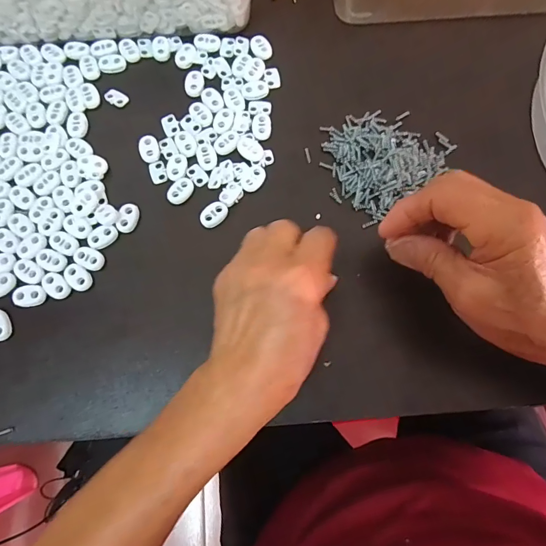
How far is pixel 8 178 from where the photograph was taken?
30.5 centimetres

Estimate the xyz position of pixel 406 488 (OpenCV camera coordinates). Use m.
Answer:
(0.109, 0.177, 0.317)

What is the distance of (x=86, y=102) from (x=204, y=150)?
0.108m

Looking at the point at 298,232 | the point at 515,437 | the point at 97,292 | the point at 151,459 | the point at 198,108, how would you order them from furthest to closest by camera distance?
the point at 515,437, the point at 198,108, the point at 97,292, the point at 298,232, the point at 151,459

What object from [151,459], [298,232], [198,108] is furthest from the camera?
[198,108]

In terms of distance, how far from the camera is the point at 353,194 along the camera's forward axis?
30.1cm

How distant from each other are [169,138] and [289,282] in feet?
0.600

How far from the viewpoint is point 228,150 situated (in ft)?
1.019

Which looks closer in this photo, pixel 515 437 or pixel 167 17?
pixel 167 17

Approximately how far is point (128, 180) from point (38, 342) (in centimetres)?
13.7

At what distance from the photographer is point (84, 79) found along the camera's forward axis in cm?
32.8

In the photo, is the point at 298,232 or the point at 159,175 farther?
the point at 159,175

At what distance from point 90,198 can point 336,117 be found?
0.671 feet

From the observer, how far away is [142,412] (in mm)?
268

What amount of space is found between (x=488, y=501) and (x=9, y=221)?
411 mm

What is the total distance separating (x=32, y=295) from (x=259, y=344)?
0.182 metres

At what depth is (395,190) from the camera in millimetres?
298

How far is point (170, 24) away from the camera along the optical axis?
0.329 m

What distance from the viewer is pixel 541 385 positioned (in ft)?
0.859

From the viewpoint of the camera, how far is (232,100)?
0.322 m

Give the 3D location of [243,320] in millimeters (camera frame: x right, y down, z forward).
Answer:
(-16, 26, 212)

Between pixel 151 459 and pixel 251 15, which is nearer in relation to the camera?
pixel 151 459

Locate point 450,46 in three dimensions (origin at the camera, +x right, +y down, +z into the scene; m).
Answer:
(0.150, -0.191, 0.333)
